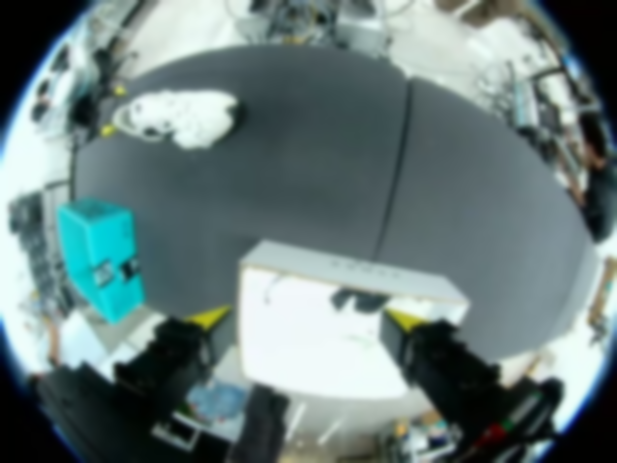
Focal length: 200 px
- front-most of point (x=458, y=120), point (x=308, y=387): point (x=458, y=120)
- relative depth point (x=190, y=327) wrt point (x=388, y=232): -26.6 cm
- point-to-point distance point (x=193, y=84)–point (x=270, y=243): 39.0 cm
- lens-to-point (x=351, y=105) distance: 28.8 cm
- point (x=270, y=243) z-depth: 35.5 cm
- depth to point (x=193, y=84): 29.2 cm
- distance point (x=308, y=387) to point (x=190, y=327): 38.1 cm
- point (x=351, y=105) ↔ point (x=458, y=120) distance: 21.8 cm
